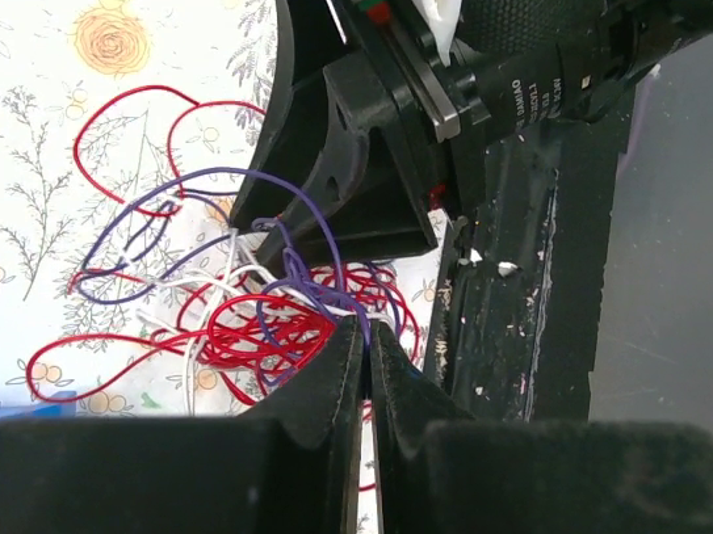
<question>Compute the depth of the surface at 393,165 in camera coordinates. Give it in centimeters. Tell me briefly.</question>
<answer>In camera coordinates, the surface at 393,165 has a depth of 16.9 cm.</answer>
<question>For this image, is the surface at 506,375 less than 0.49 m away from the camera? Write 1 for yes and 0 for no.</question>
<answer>1</answer>
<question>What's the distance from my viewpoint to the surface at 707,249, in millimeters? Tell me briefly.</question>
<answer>The z-distance from the camera to the surface at 707,249 is 434 mm.</answer>
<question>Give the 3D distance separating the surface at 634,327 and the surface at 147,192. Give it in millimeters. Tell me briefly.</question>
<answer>distance from the surface at 634,327 to the surface at 147,192 is roughly 376 mm</answer>
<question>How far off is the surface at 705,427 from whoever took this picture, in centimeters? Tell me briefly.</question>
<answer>The surface at 705,427 lies at roughly 42.5 cm from the camera.</answer>
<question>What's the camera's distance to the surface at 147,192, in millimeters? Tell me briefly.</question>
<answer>The surface at 147,192 sits 312 mm from the camera.</answer>
